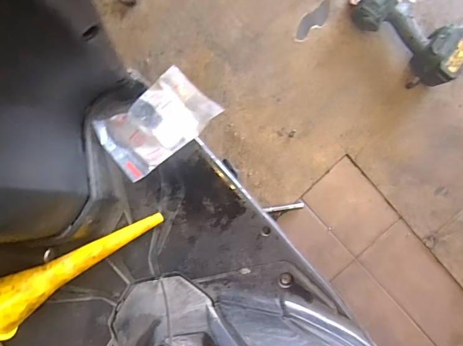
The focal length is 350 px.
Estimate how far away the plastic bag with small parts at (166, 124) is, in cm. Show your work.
Opposite edges: (111, 158), (201, 91)
True size ≈ 14.0 cm
Size in the image = sqrt((201 - 111)^2 + (158 - 91)^2) = 112 px
Depth = focal length * true size / size in the image = 350 * 14.0 / 112 = 43.8 cm
